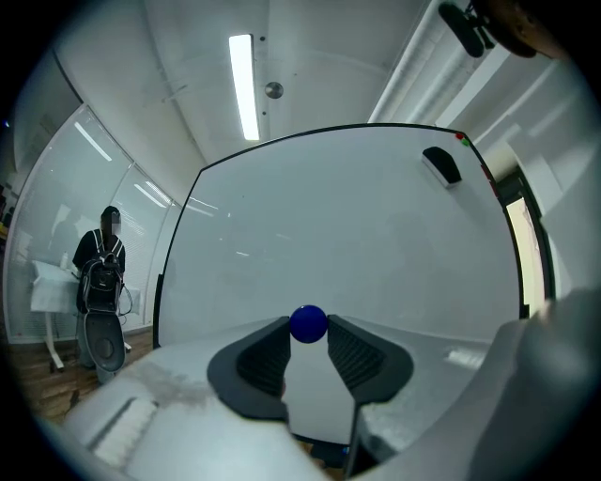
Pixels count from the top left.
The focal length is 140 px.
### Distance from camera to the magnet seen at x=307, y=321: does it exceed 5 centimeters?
yes

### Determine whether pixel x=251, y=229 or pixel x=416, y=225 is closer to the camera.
pixel x=416, y=225

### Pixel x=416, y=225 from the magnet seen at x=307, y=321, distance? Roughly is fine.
~29 centimeters

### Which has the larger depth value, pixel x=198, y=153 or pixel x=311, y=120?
pixel x=198, y=153

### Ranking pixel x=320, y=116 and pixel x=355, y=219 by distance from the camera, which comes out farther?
pixel x=320, y=116

